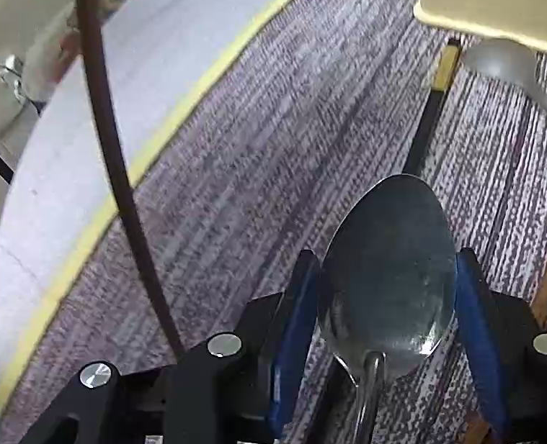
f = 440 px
In this picture, how far from the camera is pixel (450,440)?
[a] 3.8 cm
[b] 6.7 cm
[c] 11.7 cm
[c] 11.7 cm

How do pixel (227,11) and pixel (246,93) compare, which is closer to the camera?
[a] pixel (246,93)
[b] pixel (227,11)
[a] pixel (246,93)

Distance of pixel (106,196) from the lens?
[a] 13.4 cm
[b] 8.4 cm
[c] 5.3 cm
[d] 21.4 cm
[d] 21.4 cm

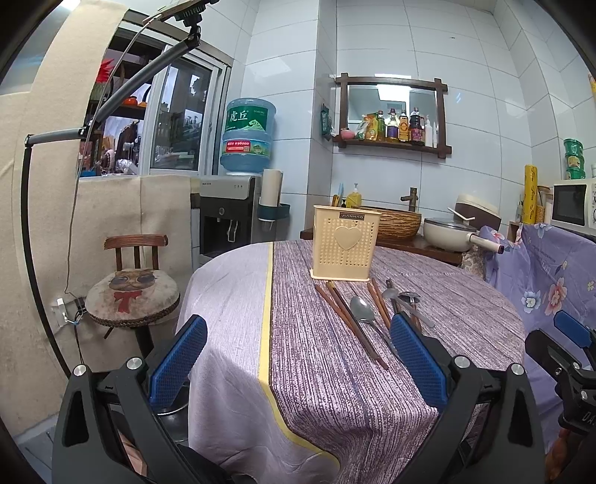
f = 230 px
In this picture, how far from the camera is pixel (138,339)?
[a] 12.0 cm
[b] 56.4 cm
[c] 26.0 cm
[d] 5.5 cm
[b] 56.4 cm

Distance of pixel (425,406) from the lens?
[a] 28.6 cm
[b] 52.8 cm
[c] 15.5 cm
[c] 15.5 cm

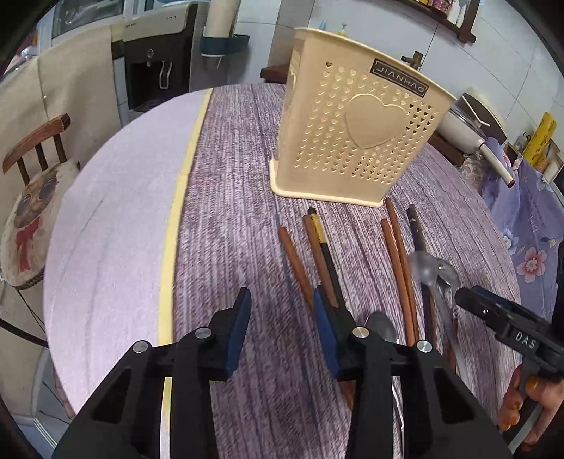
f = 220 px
In this picture, how far from the camera is pixel (276,396)?
[a] 20.4 cm
[b] 38.2 cm
[c] 10.9 cm
[c] 10.9 cm

Distance of pixel (344,255) from the lens?
[a] 18.1 cm
[b] 32.1 cm
[c] 10.2 cm
[d] 5.8 cm
[a] 18.1 cm

